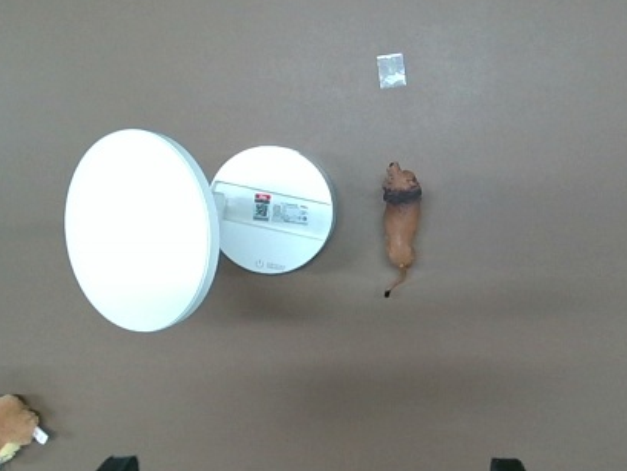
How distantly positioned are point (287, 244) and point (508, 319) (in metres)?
0.224

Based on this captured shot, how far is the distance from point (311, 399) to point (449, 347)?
0.148m

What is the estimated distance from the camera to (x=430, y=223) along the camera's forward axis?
56.2 centimetres

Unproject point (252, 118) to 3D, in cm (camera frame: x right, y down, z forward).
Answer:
(-5.8, -11.1, 57.5)

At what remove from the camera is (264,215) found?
55.4 centimetres

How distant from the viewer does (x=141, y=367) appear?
61.9 cm

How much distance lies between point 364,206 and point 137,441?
0.342 metres

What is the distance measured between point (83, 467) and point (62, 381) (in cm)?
9.6

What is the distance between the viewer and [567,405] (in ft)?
1.845

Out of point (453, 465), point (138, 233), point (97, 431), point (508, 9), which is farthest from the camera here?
point (97, 431)

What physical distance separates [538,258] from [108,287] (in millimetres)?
388

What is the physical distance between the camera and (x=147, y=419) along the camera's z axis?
2.050 ft

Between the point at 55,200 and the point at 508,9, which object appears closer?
the point at 508,9

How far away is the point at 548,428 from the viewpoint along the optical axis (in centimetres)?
56.7

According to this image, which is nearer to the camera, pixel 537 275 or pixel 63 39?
pixel 537 275

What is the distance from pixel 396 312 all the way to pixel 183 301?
29.1 centimetres

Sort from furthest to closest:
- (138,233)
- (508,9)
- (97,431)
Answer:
(97,431) > (508,9) > (138,233)

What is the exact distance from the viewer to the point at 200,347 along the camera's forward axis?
608 mm

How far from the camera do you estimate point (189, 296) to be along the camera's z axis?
1.082 ft

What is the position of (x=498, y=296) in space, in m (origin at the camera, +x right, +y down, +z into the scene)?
(0.179, 0.059, 0.561)

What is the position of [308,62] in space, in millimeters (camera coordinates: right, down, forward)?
(-4, -162, 562)

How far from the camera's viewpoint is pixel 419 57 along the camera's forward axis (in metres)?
0.547

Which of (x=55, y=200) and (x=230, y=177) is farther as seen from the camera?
(x=55, y=200)
